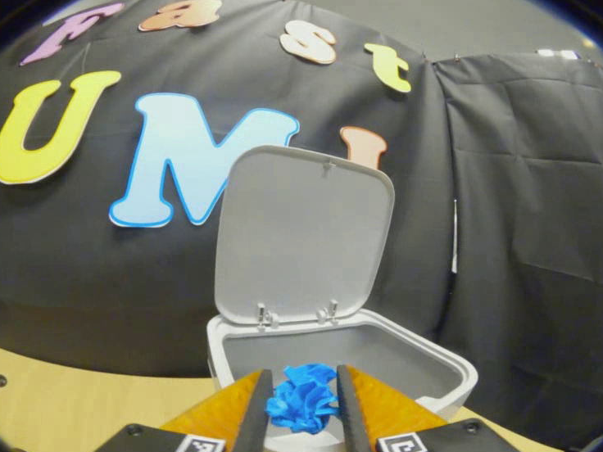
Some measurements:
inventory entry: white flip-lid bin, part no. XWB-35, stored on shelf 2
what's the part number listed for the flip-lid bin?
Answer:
XWB-35
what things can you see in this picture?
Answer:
cut-out letters, dark sheeting, a lidded bin, gripper fingers, something blue and crumpled, a wooden surface
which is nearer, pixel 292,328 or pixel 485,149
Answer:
pixel 292,328
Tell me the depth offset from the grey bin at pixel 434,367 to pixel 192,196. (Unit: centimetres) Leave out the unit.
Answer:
30.6
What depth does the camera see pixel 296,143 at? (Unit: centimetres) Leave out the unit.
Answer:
66.2
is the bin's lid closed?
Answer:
no, it's open
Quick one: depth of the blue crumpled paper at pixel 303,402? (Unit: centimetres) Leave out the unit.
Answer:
10.0
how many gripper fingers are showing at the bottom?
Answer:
there are two gripper fingers.
